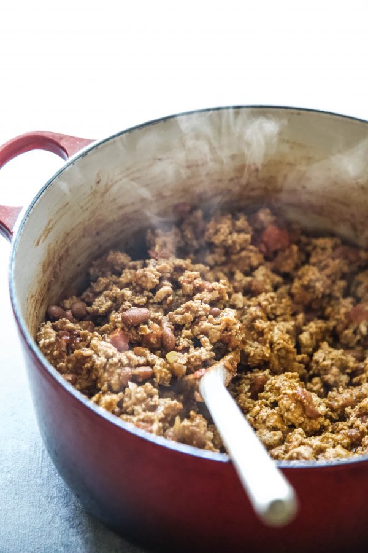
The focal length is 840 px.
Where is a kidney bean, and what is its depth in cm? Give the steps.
Position in the image: (306, 402)
Edges: (297, 386), (315, 418)
Apparent size = √((315 - 297)² + (418 - 386)²) = 37 px
Real size ≈ 2.2 cm
Distance = focal length · real size / apparent size = 840 · 2.2 / 37 = 49.9 cm
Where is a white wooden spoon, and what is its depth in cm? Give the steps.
Position in the image: (247, 448)
Edges: (209, 368), (284, 525)
Apparent size = √((284 - 209)² + (525 - 368)²) = 174 px
Real size ≈ 8.1 cm
Distance = focal length · real size / apparent size = 840 · 8.1 / 174 = 39.1 cm
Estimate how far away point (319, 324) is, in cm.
59.7
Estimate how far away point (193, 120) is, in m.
0.580
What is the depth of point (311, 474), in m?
0.397
